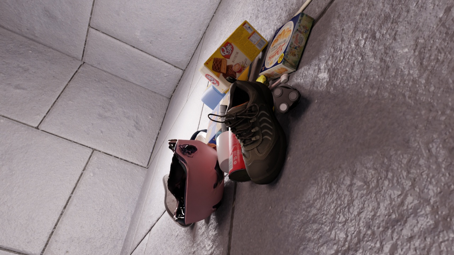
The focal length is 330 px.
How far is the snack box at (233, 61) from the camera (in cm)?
104.9
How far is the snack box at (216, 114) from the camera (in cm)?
102.7
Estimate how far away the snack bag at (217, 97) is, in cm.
117.9
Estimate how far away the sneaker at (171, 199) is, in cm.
116.0
